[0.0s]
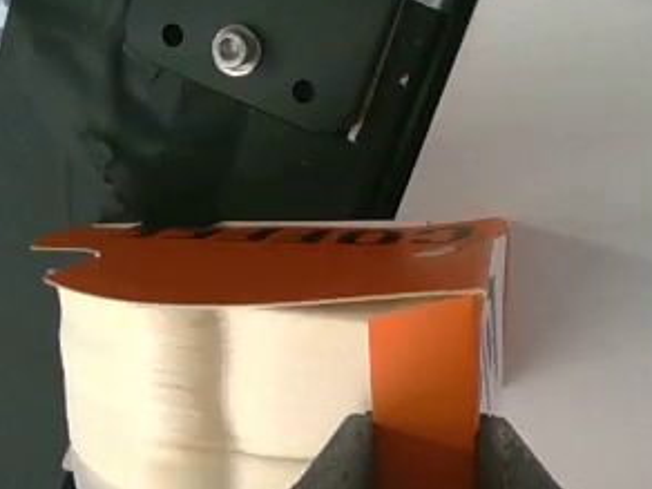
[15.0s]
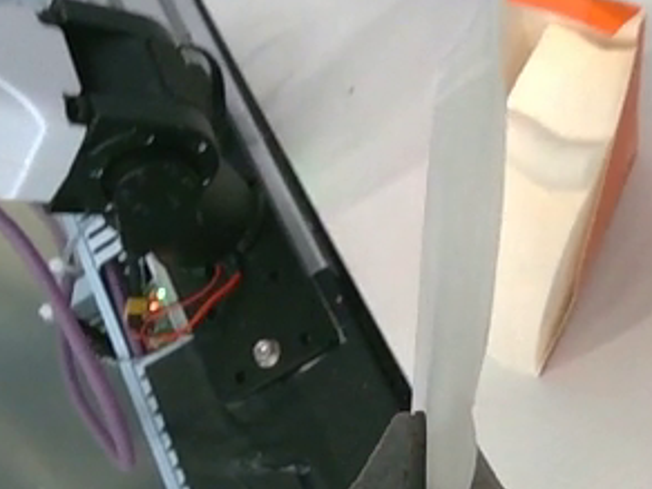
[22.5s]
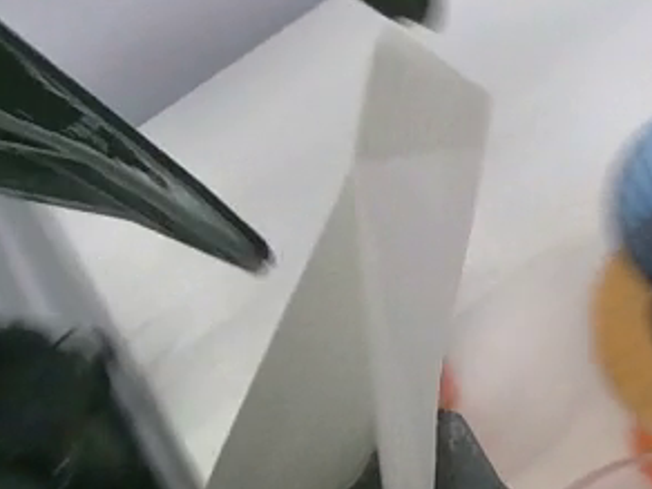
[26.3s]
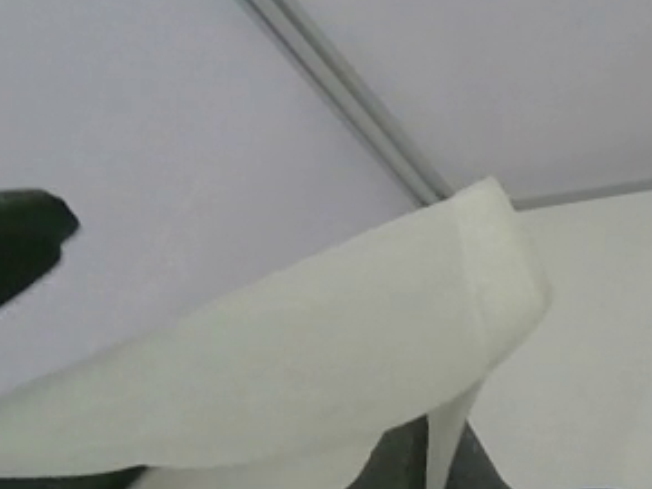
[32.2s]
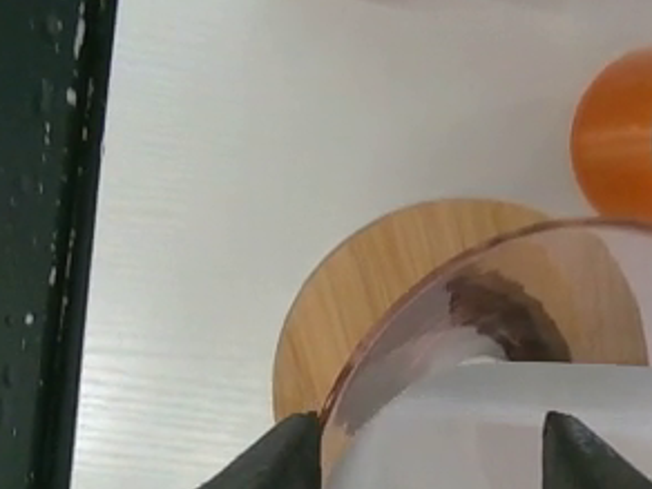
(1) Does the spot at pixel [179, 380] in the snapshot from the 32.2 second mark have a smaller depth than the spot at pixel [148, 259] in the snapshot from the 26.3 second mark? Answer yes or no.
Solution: yes
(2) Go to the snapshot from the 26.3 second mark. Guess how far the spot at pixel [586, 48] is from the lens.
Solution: 0.695 m
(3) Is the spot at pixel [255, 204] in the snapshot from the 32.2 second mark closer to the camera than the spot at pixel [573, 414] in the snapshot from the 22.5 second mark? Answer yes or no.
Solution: yes
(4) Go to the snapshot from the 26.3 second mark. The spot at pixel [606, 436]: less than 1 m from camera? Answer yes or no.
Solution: yes
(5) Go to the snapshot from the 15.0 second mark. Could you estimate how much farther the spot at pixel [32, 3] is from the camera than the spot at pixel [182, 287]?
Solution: 0.131 m
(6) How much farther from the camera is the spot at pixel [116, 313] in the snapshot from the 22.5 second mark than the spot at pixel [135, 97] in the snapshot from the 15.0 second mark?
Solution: 0.264 m
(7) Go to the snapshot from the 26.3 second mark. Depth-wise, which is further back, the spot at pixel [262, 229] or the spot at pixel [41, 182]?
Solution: the spot at pixel [262, 229]
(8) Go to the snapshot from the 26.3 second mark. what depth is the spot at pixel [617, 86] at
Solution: 0.707 m
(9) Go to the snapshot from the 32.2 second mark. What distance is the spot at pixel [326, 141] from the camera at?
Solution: 0.401 m
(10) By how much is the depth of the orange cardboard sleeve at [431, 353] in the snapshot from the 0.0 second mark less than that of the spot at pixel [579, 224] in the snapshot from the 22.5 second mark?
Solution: 0.417 m
